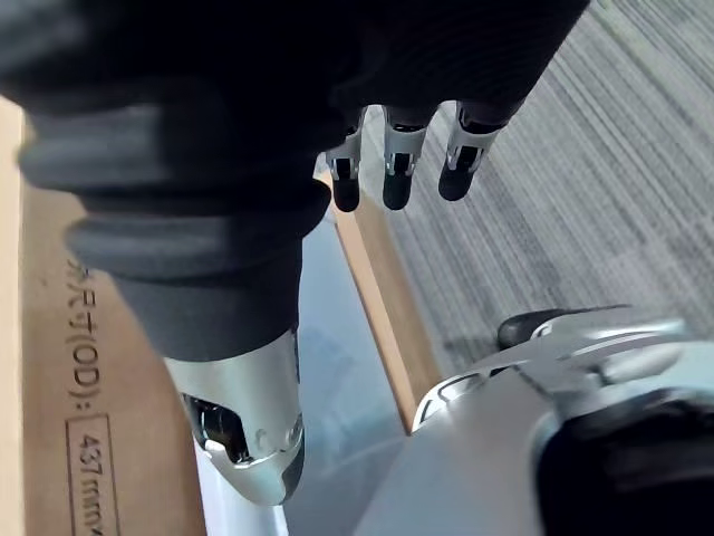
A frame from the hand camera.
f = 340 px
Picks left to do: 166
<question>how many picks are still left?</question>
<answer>There are 166 picks left.</answer>
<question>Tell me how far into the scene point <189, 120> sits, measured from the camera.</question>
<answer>About 4.7 centimetres</answer>
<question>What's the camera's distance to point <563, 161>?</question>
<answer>About 54.5 centimetres</answer>
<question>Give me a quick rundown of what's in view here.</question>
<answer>A black and silver robotic hand hangs down from the top, fingers over what looks like an open brown box with printed text on it. Inside the box is a smooth pale bluish surface, and a shiny silver and black part fills the lower right. The floor behind is grey with a streaky line pattern.</answer>
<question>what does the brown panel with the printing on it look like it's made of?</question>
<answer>It looks like cardboard.</answer>
